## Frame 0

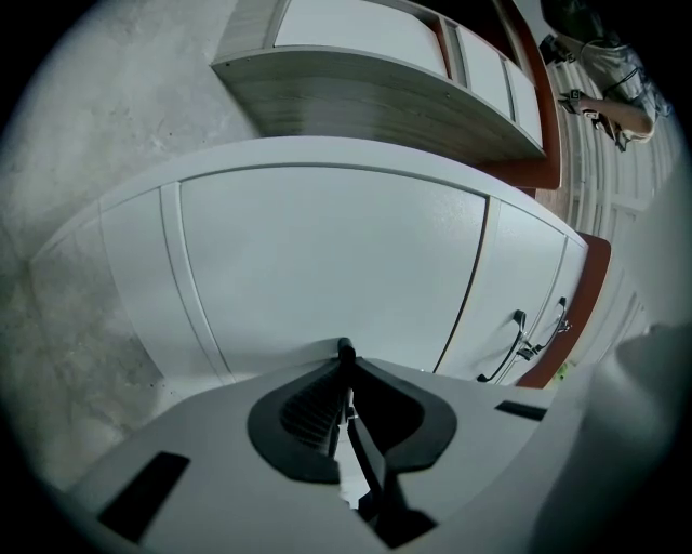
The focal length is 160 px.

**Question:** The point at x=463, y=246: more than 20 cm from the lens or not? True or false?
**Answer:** false

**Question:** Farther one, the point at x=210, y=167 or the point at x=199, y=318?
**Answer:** the point at x=199, y=318

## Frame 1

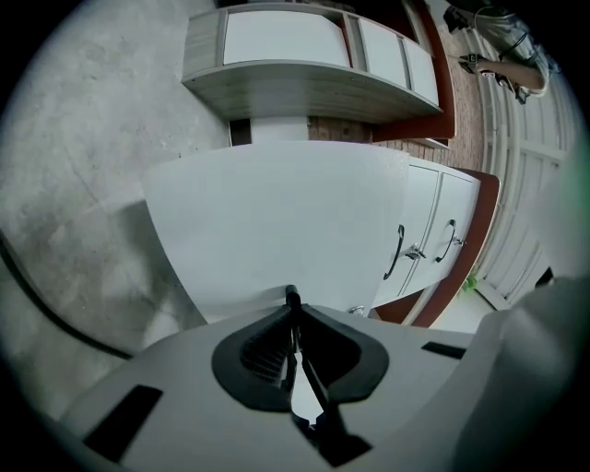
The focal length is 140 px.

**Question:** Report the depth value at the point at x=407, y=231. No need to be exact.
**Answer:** 21 cm

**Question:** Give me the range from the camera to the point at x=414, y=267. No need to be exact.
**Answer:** 25 cm

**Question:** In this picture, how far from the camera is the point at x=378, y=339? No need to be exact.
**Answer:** 5 cm

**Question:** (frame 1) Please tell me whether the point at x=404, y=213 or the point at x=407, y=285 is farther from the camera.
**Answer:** the point at x=407, y=285

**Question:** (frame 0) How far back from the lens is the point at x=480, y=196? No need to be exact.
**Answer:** 8 cm

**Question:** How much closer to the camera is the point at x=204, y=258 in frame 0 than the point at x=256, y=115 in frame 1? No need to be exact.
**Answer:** 37 cm

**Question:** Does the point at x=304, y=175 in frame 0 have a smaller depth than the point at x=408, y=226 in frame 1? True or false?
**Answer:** true

